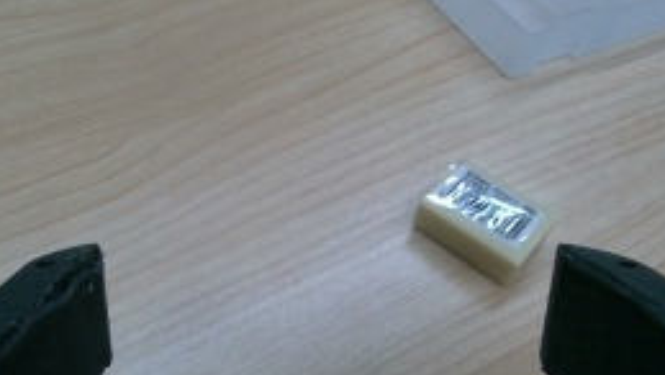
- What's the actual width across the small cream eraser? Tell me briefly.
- Probably around 3.0 centimeters.
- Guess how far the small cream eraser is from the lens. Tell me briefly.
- Depth: 15.5 centimeters.
